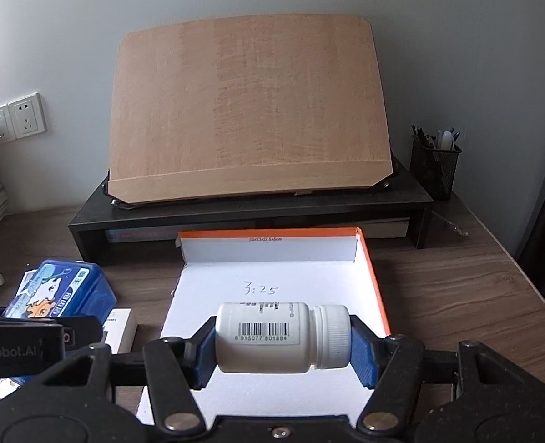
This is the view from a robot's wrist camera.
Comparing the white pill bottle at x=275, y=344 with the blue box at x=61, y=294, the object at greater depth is the blue box.
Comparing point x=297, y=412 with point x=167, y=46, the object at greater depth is point x=167, y=46.
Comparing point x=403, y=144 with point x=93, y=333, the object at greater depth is point x=403, y=144.
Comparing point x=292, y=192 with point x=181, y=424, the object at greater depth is point x=292, y=192.
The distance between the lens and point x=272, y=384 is two hundred eighty-five millimetres.
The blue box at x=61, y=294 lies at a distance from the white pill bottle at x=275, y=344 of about one hundred thirty-four millimetres.
